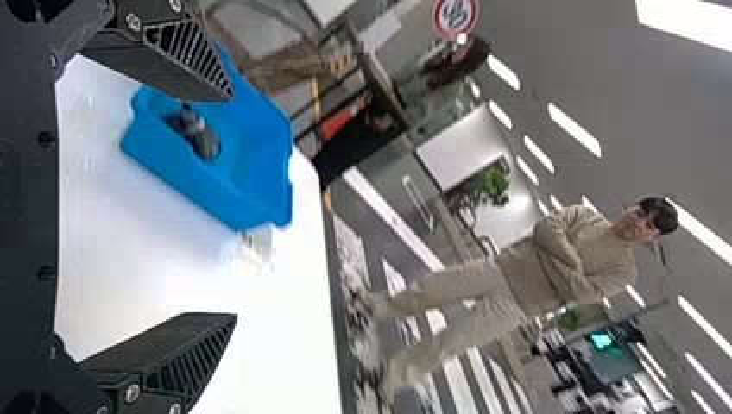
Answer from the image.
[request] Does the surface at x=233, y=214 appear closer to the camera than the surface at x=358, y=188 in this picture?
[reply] yes
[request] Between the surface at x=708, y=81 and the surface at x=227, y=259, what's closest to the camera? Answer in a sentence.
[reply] The surface at x=227, y=259 is closest.
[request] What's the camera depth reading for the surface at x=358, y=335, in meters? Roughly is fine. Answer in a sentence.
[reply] The depth is 2.3 metres.
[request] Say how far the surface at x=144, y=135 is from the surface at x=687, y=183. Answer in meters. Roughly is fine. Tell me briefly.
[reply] Roughly 4.3 metres in a straight line.
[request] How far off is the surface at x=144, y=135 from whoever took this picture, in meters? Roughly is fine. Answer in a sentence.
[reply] The surface at x=144, y=135 sits about 0.4 metres away.
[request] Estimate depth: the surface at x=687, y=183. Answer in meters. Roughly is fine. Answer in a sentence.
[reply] That's 3.4 metres.
